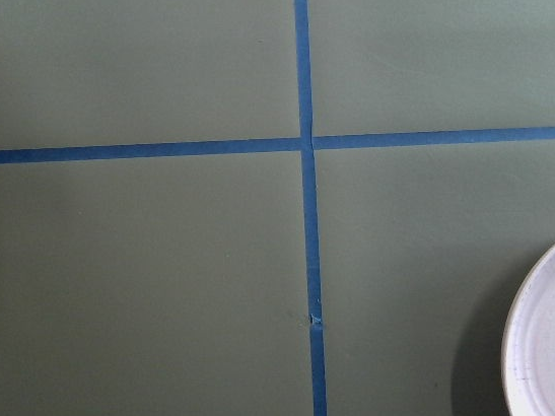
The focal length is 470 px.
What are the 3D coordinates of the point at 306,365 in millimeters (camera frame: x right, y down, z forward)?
(22, 119, 355)

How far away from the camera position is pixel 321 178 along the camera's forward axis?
0.357 meters

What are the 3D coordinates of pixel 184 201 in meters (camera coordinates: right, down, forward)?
(-0.070, -0.005, 0.352)

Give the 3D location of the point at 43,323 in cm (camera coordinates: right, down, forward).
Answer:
(-17.4, 8.6, 34.5)

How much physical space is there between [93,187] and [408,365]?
0.892 ft

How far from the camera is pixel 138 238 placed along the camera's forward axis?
0.350 metres

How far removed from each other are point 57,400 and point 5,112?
0.715 ft

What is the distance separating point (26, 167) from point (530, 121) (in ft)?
1.252

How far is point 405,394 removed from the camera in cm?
35.9

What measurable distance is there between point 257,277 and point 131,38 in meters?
0.203

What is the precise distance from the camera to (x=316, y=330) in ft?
1.167

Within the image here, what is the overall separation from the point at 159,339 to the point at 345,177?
18.5 cm

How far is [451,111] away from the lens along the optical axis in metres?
0.363

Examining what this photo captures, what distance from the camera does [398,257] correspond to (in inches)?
14.16

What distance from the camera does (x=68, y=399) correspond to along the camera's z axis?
34.5 cm

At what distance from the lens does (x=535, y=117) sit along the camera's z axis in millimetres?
366

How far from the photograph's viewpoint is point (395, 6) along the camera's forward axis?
362mm

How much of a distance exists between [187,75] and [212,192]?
0.090 metres
